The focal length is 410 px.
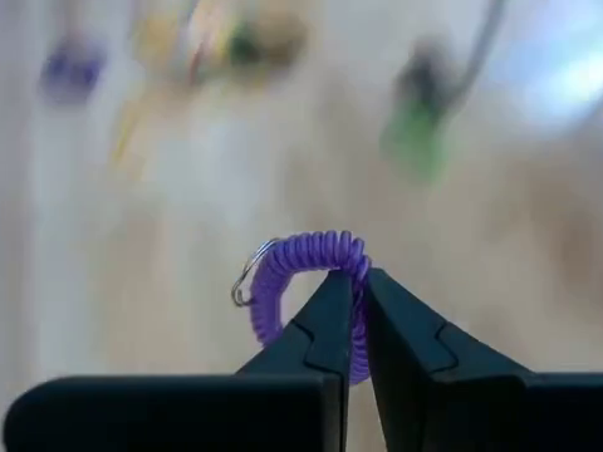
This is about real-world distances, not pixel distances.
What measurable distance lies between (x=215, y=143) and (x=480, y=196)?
20.0cm

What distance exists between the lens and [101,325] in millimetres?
256

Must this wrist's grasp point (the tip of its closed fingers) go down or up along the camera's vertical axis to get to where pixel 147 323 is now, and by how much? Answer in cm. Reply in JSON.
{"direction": "down", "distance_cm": 4.1}

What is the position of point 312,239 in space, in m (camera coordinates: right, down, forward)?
(0.003, 0.004, 0.113)

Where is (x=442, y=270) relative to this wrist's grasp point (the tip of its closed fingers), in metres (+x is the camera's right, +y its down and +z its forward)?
(0.073, 0.010, 0.146)

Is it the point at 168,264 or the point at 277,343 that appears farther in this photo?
the point at 168,264

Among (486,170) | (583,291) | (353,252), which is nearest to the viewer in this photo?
(353,252)

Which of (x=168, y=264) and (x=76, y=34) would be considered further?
(x=76, y=34)

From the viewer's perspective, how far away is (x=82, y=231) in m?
0.290

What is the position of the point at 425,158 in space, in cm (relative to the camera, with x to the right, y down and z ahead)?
(9.1, -5.0, 29.7)

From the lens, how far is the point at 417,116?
0.317m

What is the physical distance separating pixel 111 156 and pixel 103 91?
7.5 centimetres

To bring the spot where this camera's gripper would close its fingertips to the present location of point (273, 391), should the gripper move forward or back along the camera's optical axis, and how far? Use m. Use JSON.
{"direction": "back", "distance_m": 0.074}

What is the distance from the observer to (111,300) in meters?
0.264

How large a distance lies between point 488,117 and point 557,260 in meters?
0.124

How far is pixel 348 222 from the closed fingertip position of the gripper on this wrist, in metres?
0.171

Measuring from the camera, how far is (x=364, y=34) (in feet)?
1.206

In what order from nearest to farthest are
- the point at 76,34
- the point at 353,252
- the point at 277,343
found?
the point at 277,343 → the point at 353,252 → the point at 76,34

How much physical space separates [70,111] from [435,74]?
1.001ft

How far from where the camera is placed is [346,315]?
78 mm

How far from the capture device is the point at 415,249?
0.865ft

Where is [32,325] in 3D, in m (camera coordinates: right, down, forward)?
(-0.165, 0.061, 0.260)

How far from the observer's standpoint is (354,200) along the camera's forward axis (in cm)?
28.5

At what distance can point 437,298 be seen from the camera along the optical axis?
247 millimetres

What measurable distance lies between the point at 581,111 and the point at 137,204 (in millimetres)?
345

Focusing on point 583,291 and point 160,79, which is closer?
point 583,291

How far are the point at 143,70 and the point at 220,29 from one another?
0.257 ft
